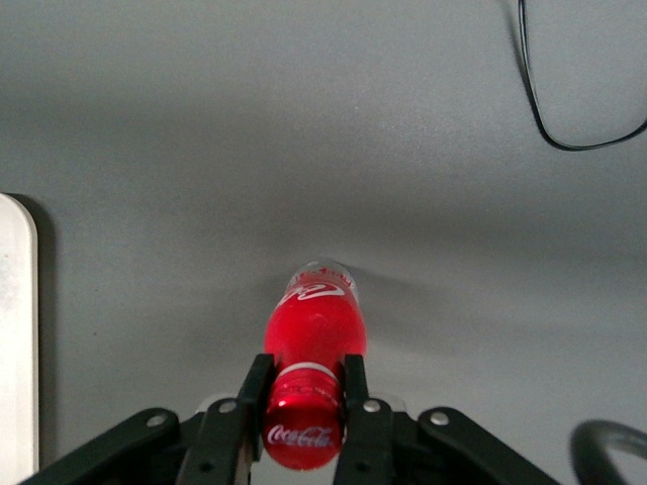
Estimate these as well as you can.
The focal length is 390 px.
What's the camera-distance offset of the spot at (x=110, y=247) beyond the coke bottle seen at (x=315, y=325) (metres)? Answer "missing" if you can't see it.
0.138
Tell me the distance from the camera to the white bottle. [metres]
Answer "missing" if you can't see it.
missing
